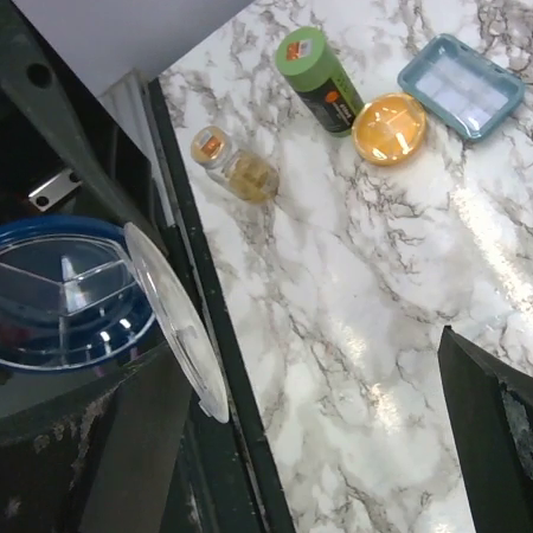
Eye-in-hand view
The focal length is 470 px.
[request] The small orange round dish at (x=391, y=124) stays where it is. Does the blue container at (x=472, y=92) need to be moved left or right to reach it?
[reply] Left.
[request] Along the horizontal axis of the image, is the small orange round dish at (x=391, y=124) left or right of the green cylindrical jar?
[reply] Right.
